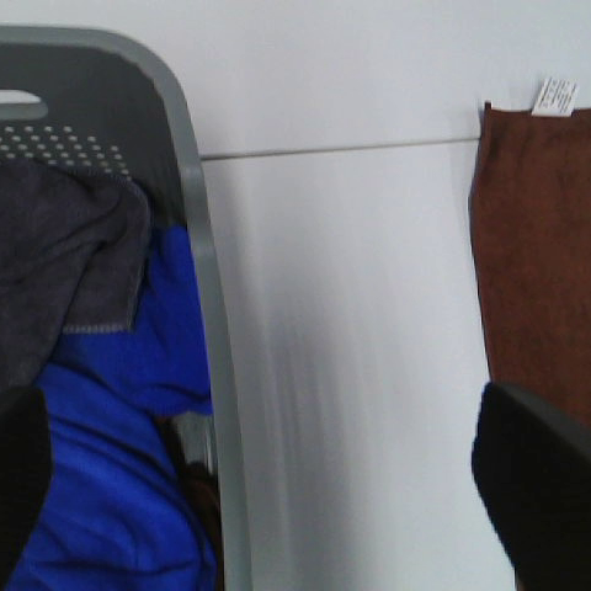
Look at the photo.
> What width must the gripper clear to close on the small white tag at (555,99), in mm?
Roughly 27 millimeters
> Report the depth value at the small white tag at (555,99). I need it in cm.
Roughly 47.8 centimeters
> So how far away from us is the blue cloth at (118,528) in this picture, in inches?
Roughly 13.3 inches
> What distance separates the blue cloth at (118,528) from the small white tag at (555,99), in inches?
Roughly 17.2 inches
